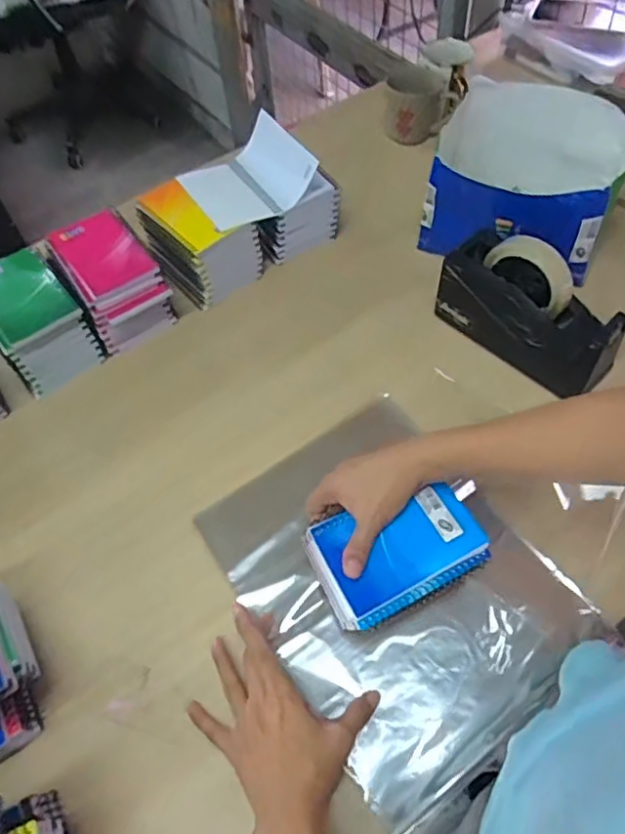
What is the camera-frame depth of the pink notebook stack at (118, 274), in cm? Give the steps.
Edges: (76, 221), (149, 338)
True size across the view ≈ 16.8 cm
Size in the image = √((149 − 76)² + (338 − 221)²) = 138 px
Focal length ≈ 580 px
Depth = focal length × true size / size in the image = 580 × 16.8 / 138 = 70.6 cm
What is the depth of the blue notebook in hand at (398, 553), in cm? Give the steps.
Edges: (322, 587), (471, 513)
True size across the view ≈ 14.1 cm
Size in the image = √((471 − 322)² + (587 − 513)²) = 166 px
Depth = focal length × true size / size in the image = 580 × 14.1 / 166 = 49.3 cm
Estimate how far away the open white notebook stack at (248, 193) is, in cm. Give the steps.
Edges: (254, 126), (337, 233)
True size across the view ≈ 17.5 cm
Size in the image = √((337 − 254)² + (233 − 126)²) = 135 px
Depth = focal length × true size / size in the image = 580 × 17.5 / 135 = 75.2 cm
